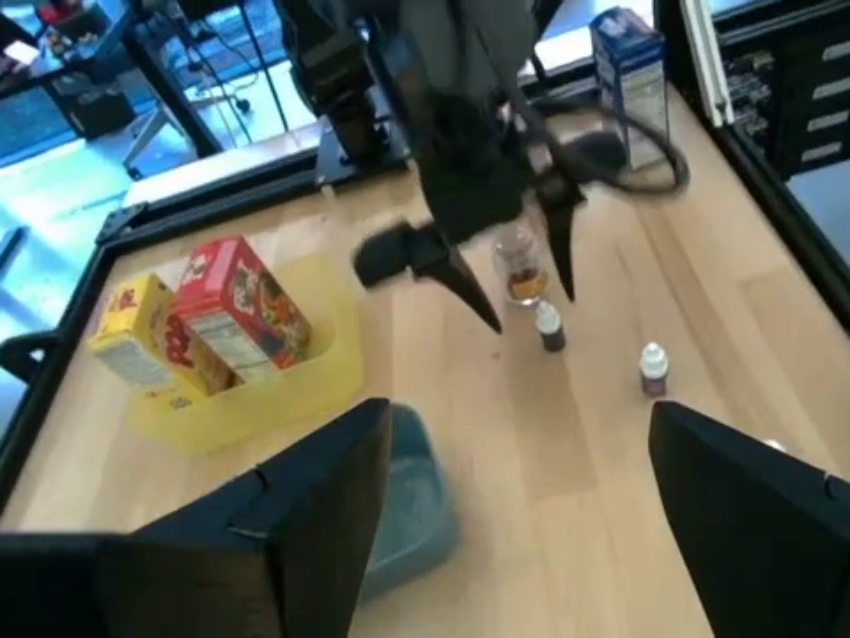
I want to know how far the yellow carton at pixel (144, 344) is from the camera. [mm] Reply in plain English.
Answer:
The yellow carton at pixel (144, 344) has a depth from the camera of 426 mm.
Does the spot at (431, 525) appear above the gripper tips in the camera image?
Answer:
No.
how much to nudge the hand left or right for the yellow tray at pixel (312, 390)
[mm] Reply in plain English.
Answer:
The lateral move that lines the hand up with the yellow tray at pixel (312, 390) is 133 mm left.
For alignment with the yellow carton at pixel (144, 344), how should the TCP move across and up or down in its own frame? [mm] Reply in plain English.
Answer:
Aligning the claw with the yellow carton at pixel (144, 344) in the gripper frame takes 252 mm left and 104 mm down.
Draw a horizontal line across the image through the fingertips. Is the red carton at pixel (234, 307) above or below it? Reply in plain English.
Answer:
The red carton at pixel (234, 307) appears above the fingertips in the image.
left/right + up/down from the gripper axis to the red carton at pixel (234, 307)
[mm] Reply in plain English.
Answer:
The alignment correction needed for the red carton at pixel (234, 307) in the end effector's frame is 185 mm left and 80 mm down.
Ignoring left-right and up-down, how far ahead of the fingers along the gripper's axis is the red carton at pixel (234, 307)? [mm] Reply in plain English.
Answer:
The forward offset of the red carton at pixel (234, 307) from the gripper's fingertips along the tool axis is 313 mm.
